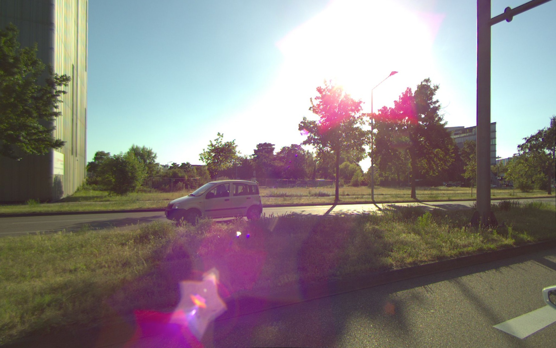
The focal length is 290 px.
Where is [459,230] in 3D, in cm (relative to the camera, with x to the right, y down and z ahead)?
(427, 125, 678)

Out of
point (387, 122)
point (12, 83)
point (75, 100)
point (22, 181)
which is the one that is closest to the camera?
point (12, 83)

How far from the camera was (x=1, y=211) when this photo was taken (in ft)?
42.0

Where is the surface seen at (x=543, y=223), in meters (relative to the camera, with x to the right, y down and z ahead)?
(7.66, 1.32, 8.27)

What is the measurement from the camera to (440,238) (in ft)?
19.7

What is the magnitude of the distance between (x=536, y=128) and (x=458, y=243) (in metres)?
48.5

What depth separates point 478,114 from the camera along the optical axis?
315 inches

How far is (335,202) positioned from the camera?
21.2 m

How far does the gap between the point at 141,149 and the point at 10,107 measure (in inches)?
2570

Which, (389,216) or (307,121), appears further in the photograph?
(307,121)

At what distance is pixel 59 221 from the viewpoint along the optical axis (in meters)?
10.4

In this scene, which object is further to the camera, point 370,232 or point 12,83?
point 12,83

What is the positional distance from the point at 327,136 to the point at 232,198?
12.8m

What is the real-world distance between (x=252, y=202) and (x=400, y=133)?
70.7 ft

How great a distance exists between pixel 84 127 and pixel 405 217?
38.7 m

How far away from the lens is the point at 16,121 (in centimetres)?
1445

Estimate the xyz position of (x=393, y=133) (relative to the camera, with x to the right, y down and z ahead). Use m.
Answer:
(11.35, -4.06, 28.44)

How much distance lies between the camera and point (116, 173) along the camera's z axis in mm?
25407

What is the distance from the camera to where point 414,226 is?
23.3 ft

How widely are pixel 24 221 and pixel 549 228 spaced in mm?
16949

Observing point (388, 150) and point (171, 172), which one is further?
point (171, 172)

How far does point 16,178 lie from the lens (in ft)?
62.7

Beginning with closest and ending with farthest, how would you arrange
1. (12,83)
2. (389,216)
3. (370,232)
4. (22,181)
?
1. (370,232)
2. (389,216)
3. (12,83)
4. (22,181)
